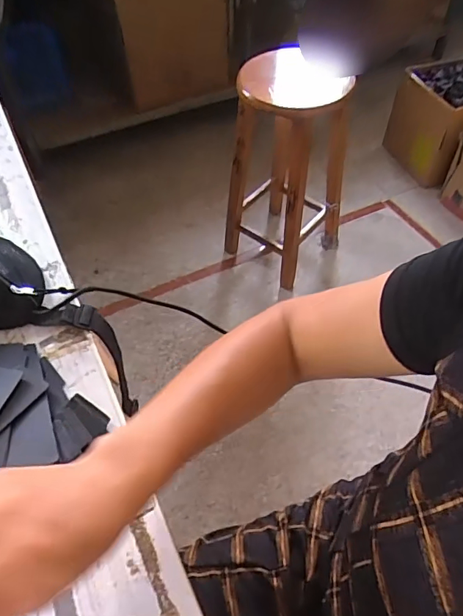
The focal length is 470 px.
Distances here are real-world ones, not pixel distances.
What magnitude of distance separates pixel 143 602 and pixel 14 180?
58.1cm

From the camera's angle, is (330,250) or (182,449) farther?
(330,250)

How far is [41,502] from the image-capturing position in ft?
0.815

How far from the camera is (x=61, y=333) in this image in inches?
20.57

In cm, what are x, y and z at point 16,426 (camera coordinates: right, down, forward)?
(-20.4, 11.3, 44.4)

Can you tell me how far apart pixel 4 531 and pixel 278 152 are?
1405 mm

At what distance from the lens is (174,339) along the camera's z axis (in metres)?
1.428

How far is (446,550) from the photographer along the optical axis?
0.276 metres

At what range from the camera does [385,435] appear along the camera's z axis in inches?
47.61

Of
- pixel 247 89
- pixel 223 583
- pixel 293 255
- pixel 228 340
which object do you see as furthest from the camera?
pixel 293 255

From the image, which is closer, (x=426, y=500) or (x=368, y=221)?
(x=426, y=500)

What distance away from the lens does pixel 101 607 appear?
0.367 metres

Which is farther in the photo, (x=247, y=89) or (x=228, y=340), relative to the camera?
(x=247, y=89)

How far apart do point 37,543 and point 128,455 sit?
0.090 metres

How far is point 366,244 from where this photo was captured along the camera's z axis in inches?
65.50

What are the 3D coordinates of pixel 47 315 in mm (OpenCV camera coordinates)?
(-206, 9, 523)

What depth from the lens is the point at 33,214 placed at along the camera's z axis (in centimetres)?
63.7

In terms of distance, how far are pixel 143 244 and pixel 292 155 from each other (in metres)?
0.648

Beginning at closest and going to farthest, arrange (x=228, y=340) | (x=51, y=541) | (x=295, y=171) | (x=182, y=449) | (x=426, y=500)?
(x=51, y=541), (x=426, y=500), (x=182, y=449), (x=228, y=340), (x=295, y=171)

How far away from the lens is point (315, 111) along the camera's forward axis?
1.066 meters

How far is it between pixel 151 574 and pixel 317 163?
1.432m

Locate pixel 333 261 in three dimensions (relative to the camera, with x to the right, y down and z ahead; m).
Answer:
(0.356, -0.163, 1.630)

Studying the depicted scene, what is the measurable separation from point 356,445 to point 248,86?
3.075 ft
